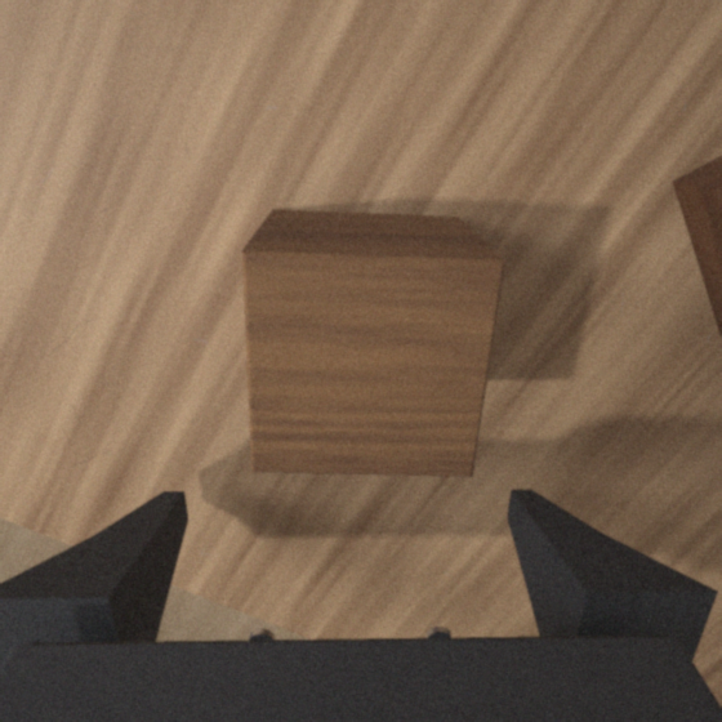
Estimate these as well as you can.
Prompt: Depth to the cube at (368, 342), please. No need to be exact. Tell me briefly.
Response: 10 cm, roughly.

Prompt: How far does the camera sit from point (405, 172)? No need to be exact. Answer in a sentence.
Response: It's 13 cm away.

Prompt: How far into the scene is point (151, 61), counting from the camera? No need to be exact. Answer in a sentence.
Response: I'd estimate 12 cm.

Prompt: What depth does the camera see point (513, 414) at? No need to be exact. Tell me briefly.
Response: About 16 cm.

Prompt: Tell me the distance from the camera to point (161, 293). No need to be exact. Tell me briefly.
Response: Looks like 15 cm.

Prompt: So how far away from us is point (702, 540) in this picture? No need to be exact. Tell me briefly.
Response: Somewhere near 19 cm.

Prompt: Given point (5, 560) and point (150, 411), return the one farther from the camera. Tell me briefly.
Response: Point (5, 560), I'd say.

